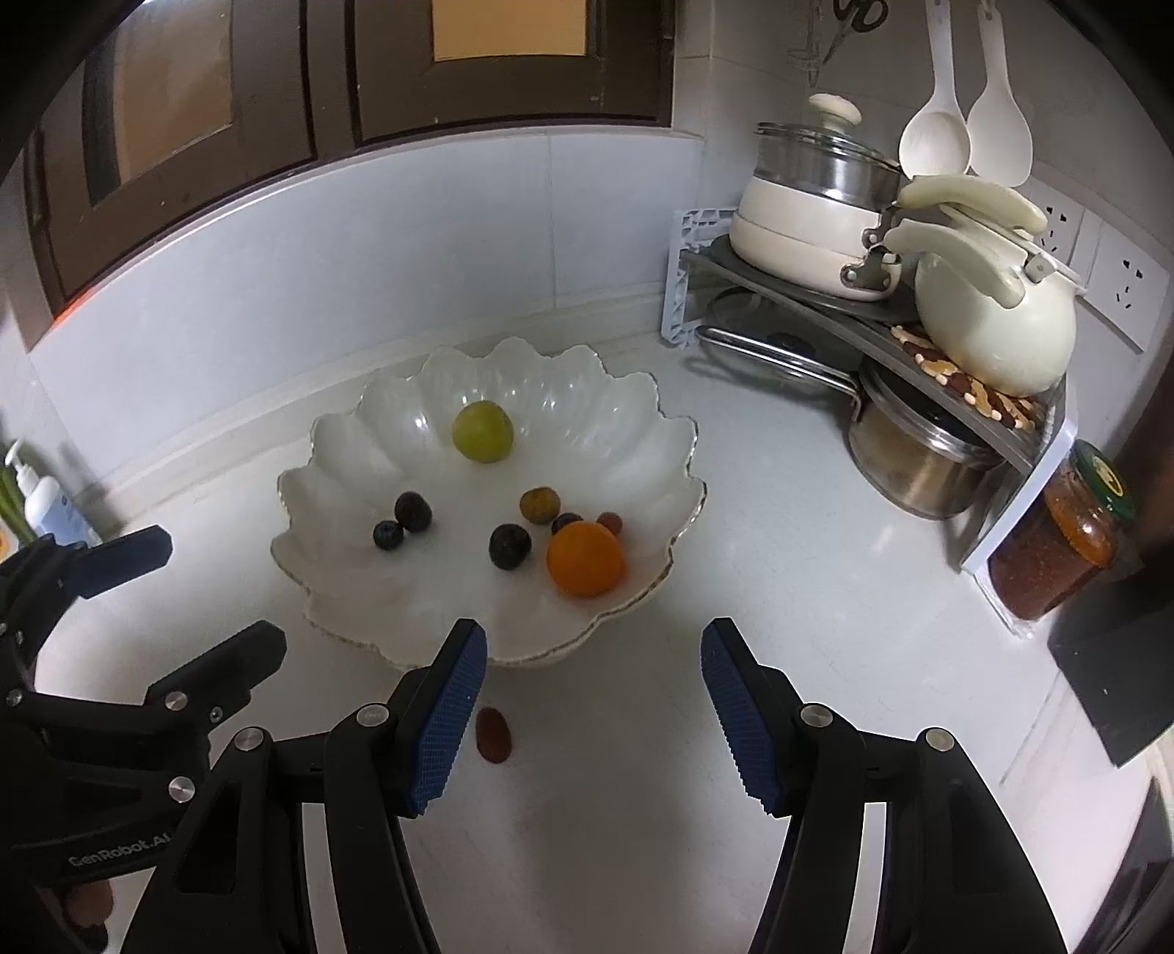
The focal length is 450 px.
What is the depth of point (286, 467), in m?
0.366
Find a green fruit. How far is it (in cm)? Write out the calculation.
Pixel: (483, 428)
Edge pixels: (461, 410), (506, 456)
Span in pixels = sqrt((506 - 461)**2 + (456 - 410)**2) = 64 px
Actual span ~ 4.9 cm
Depth = focal length * actual span / span in pixels = 450 * 4.9 / 64 = 34.5 cm
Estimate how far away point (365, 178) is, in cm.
27.3
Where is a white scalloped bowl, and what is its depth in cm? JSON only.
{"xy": [593, 435], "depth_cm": 35.1}
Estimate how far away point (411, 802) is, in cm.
6.0
